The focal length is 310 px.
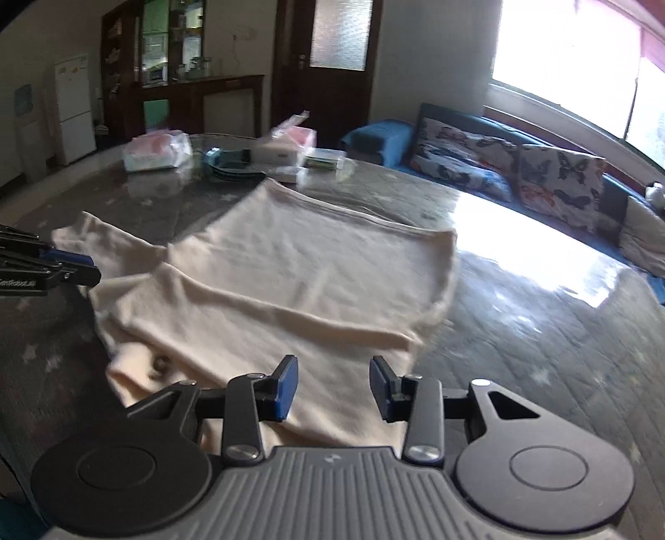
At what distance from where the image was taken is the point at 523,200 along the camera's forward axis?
1500mm

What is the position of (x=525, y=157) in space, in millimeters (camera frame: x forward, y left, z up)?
(1486, -1176, 798)

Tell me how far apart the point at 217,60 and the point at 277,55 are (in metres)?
0.660

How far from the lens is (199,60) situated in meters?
2.039

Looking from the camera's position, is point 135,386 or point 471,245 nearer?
point 135,386

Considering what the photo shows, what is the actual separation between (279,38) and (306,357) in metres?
2.674

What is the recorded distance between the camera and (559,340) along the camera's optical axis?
0.844ft

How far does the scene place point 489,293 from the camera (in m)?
0.306

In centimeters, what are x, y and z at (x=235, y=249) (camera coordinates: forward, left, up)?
(32.5, 10.6, 4.3)

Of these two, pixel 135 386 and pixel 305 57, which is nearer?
pixel 135 386

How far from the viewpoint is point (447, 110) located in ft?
5.406

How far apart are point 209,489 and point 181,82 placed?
2.474m

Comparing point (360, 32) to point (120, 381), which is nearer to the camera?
point (120, 381)

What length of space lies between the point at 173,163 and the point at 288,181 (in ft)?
0.827

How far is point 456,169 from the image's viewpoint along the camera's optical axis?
1.490 metres

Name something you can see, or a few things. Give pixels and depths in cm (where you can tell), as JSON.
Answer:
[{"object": "tissue pack", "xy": [158, 151], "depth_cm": 48.4}, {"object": "white box", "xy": [283, 147], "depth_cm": 48.1}, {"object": "dark glossy table", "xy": [540, 332], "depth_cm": 26.5}, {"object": "white fridge", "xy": [75, 107]}]

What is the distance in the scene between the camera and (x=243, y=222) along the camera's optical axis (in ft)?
1.207

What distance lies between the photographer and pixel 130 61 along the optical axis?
103.21 inches
